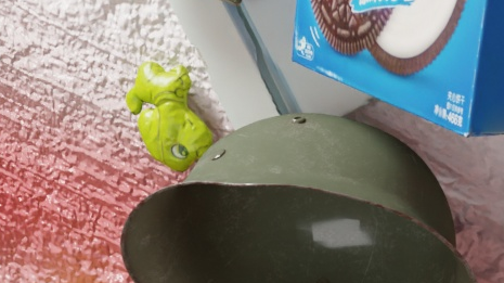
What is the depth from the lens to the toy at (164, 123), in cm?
86.8
